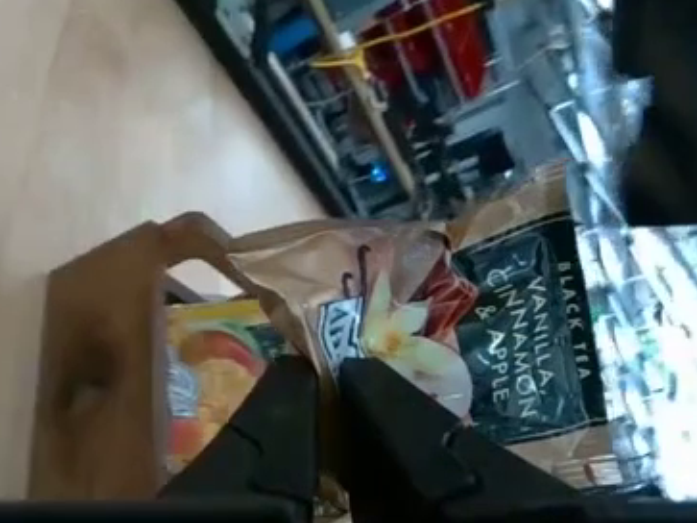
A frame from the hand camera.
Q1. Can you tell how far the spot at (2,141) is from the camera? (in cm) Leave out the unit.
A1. 21.5

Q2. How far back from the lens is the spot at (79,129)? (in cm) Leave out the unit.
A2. 26.9

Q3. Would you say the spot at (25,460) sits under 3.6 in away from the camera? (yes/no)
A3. No.

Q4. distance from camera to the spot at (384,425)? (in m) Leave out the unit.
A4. 0.076

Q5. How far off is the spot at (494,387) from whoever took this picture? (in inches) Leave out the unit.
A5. 5.0

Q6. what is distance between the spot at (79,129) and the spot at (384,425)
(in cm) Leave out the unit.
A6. 24.5

